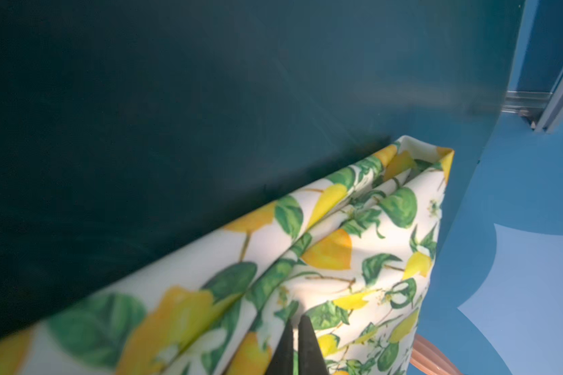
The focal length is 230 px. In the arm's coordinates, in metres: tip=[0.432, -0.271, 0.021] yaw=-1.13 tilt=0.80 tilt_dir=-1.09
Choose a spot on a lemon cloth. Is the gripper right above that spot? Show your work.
Lemon cloth: pixel (331, 253)
Where the gripper would land: (281, 312)
Error right in the image ≈ 0.015 m
Error up in the image ≈ 0.028 m
Image right, in the arm's axes = (cos(yaw), sin(yaw)) = (cos(-1.13), sin(-1.13)) = (0.427, -0.904)
Image up, in the arm's axes = (-sin(yaw), cos(yaw)) = (0.904, 0.427)
Move = error right × image right + error up × image up = 0.015 × (0.427, -0.904) + 0.028 × (0.904, 0.427) = (0.032, -0.002) m
New position = tip + move = (0.432, -0.271) + (0.032, -0.002) = (0.464, -0.273) m
Length of the move = √(0.032² + (-0.002)²) = 0.032 m
Lined up (within 0.02 m)? 0.032 ≥ 0.02, so no
